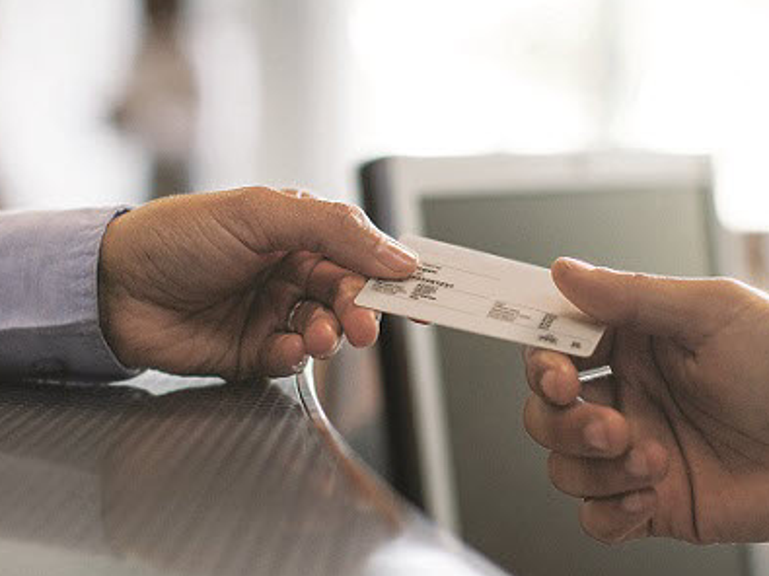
the white card measured length - 8.5 centimeters
the white card camera depth - 49.7 centimeters
